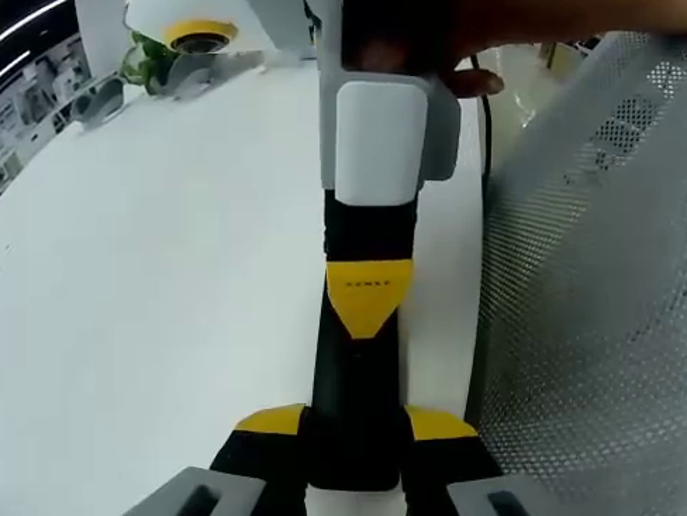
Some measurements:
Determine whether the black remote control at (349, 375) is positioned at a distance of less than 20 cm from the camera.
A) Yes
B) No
A) Yes
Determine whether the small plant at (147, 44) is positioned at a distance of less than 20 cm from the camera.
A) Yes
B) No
B) No
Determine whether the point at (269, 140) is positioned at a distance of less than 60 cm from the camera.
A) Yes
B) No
A) Yes
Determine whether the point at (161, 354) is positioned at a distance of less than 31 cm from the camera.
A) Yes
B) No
A) Yes
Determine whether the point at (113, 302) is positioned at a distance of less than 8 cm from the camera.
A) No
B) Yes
A) No
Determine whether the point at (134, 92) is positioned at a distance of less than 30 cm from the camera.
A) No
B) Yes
A) No
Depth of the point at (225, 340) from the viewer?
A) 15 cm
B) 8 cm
A) 15 cm
